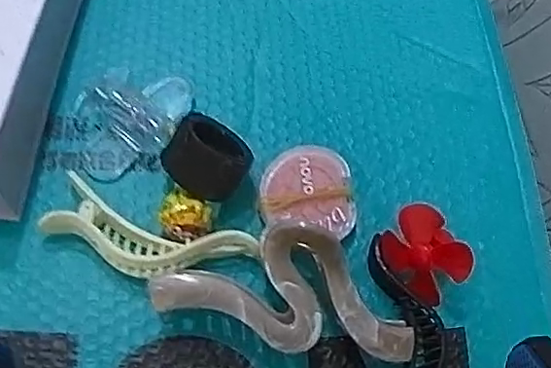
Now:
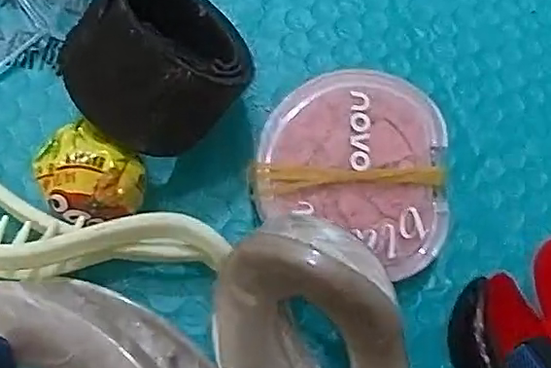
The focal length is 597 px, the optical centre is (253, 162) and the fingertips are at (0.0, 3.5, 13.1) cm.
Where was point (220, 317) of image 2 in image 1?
[269, 261]
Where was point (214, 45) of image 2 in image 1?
[234, 147]
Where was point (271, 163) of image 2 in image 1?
[267, 197]
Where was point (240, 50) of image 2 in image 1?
[244, 148]
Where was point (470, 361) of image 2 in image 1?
[380, 275]
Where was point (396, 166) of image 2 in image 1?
[326, 189]
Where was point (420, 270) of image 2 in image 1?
[346, 235]
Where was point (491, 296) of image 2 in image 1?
[382, 242]
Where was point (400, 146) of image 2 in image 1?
[327, 180]
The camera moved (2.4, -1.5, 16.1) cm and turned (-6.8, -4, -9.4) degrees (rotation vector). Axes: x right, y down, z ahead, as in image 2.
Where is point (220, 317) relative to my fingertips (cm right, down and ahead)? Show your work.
Match in image 1: (269, 261)
Lens distortion: small
With the camera's turn undone = (269, 261) rotated by (6.8, 4, 9.4) degrees = (300, 194)
Parallax in y = 194 − 317 = -123 px
Pixels from centre = 194 − 162 = 32 px
Depth = (focal length × move down − pixels from centre × move ahead) / parallax = (597 × (-1.5) − 32 × 16.1) / (-123) = (-895.5 − 515.2) / (-123) = -1410.7 / (-123) = 11.5 cm
Right of the camera = (x − centre x) × depth / focal length = (220 − 253) × 11.5 / 597 = -0.6 cm
Down from the camera = (y − centre y) × depth / focal length = (317 − 162) × 11.5 / 597 = 3.0 cm
Offset = (right, down, depth) − fingertips = (-0.6, 3.0, 11.5) − (0.0, 3.5, 13.1) = (-0.6, -0.5, -1.6) cm
Would closing now pinch that exact spot? yes
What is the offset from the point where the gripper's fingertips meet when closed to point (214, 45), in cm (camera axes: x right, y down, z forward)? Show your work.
Match in image 1: (234, 147)
Lens distortion: small
With the camera's turn undone = (234, 147) rotated by (6.8, 4, 9.4) degrees = (284, 76)
Parallax in x = 284 − 214 = 70 px
Pixels from centre = 284 − 253 = 31 px
Depth = (focal length × move right − pixels from centre × move ahead) / parallax = (597 × 2.4 − 31 × 16.1) / 70 = (1432.8 − 499.1) / 70 = 933.7 / 70 = 13.3 cm
Right of the camera = (x − centre x) × depth / focal length = (214 − 253) × 13.3 / 597 = -0.9 cm
Down from the camera = (y − centre y) × depth / focal length = (45 − 162) × 13.3 / 597 = -2.6 cm
Offset = (right, down, depth) − fingertips = (-0.9, -2.6, 13.3) − (0.0, 3.5, 13.1) = (-0.9, -6.1, 0.2) cm
Would closing now pinch that exact spot? no
